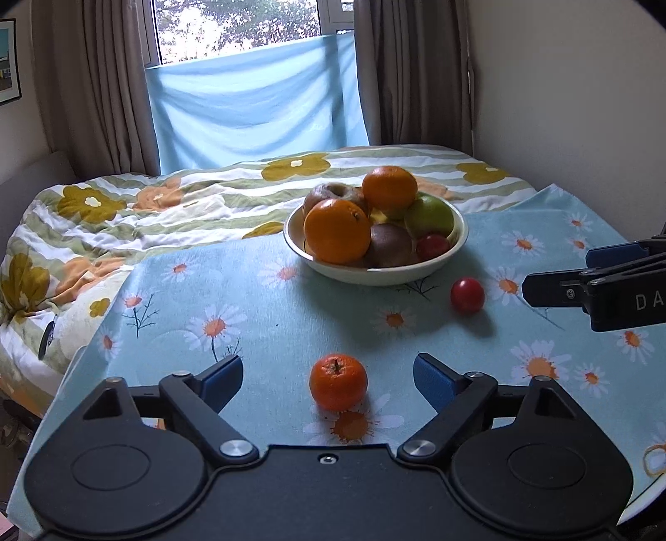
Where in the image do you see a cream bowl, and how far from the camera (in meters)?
[375, 277], 0.260 meters

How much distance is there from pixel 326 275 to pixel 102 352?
0.23m

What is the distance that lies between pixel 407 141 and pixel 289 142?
61.0 cm

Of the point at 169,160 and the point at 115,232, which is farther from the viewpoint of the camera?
the point at 169,160

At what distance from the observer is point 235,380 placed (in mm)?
133

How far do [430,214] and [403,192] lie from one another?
3.6 centimetres

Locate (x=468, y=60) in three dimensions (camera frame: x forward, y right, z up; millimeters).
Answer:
(1066, 668, 1085)

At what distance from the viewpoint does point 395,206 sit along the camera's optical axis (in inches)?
11.90

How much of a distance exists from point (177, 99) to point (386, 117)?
1094mm

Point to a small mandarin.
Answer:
(338,382)

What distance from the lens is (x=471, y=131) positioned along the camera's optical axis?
1300 millimetres

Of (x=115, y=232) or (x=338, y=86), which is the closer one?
(x=115, y=232)

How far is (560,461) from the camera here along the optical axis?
1.81 inches

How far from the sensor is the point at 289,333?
25.8 cm

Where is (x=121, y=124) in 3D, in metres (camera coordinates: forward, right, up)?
(1.127, -1.024, 0.813)

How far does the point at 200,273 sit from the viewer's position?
0.34 m

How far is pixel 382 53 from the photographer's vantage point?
1.15m

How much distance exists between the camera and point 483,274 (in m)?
0.29

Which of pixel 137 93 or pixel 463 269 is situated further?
pixel 137 93
